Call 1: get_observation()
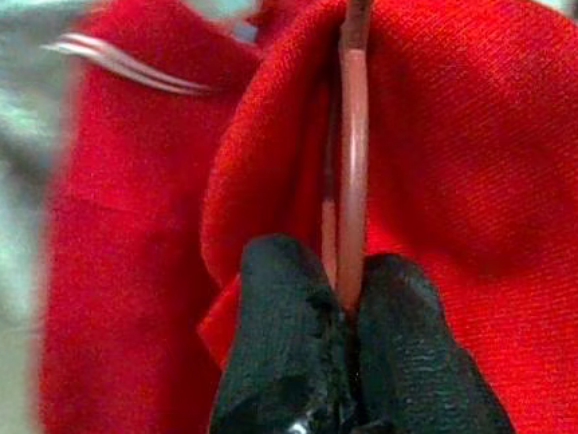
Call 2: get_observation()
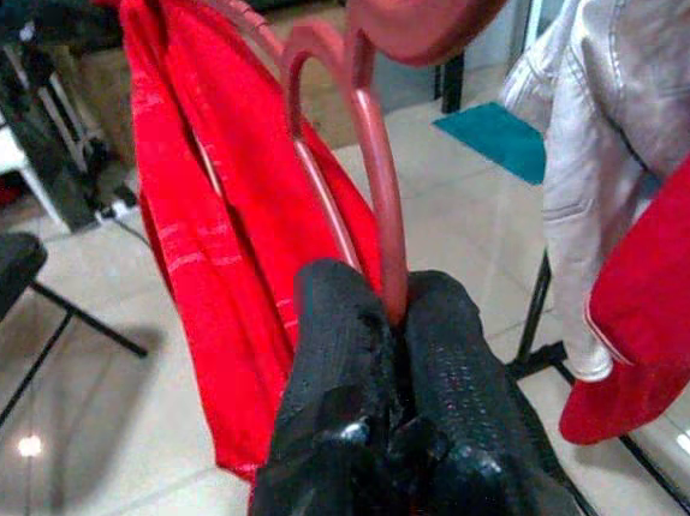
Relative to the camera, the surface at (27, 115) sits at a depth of 128.5 centimetres.
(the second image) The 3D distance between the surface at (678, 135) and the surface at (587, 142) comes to 14.6 centimetres.
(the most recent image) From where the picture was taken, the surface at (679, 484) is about 78.4 centimetres away.
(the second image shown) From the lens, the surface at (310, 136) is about 15.7 centimetres away.
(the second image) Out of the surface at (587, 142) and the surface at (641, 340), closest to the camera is the surface at (641, 340).
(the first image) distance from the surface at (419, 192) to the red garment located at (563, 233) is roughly 2.9 centimetres
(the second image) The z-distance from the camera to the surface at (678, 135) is 50.5 centimetres.
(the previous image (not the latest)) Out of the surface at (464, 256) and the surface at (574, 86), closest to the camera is the surface at (574, 86).
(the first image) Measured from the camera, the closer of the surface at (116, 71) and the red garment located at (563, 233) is the red garment located at (563, 233).
